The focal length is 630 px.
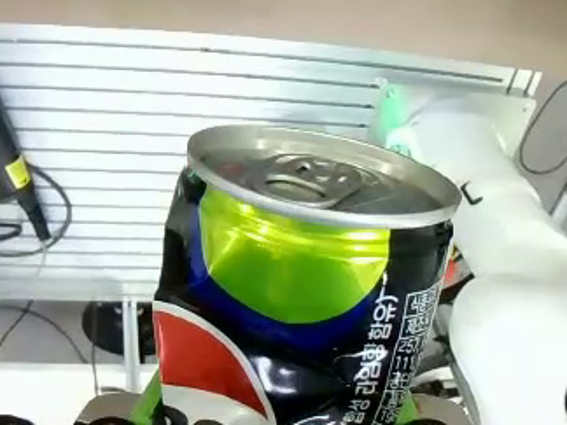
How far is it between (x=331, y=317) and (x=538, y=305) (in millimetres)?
496

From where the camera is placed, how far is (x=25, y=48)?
0.579 metres

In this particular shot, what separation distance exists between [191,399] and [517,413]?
0.507 m

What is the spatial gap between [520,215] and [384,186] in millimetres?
588

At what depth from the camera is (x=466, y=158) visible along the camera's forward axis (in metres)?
0.720

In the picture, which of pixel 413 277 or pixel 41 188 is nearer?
pixel 413 277

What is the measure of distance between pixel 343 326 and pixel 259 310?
1.5cm

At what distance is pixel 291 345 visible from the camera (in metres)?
0.112

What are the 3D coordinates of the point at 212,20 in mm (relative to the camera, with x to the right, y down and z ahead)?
(-62, -172, 547)

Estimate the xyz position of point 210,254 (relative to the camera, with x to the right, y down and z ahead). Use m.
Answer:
(-0.013, 0.008, 0.114)

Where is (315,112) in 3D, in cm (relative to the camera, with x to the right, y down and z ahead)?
(3.8, -11.6, 73.2)

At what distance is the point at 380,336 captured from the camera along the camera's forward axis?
4.44 inches

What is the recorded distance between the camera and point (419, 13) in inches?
22.45

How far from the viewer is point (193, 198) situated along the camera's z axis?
11.7cm

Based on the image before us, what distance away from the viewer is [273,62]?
675mm

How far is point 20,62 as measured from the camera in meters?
0.586

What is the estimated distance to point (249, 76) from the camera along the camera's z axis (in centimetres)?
68.1

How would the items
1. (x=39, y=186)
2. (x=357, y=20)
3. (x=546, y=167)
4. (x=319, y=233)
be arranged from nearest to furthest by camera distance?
1. (x=319, y=233)
2. (x=357, y=20)
3. (x=39, y=186)
4. (x=546, y=167)

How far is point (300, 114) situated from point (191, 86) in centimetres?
13.4

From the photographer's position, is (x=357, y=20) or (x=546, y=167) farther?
(x=546, y=167)

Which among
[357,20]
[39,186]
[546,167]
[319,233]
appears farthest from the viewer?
[546,167]

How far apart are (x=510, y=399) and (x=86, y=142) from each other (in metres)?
0.506
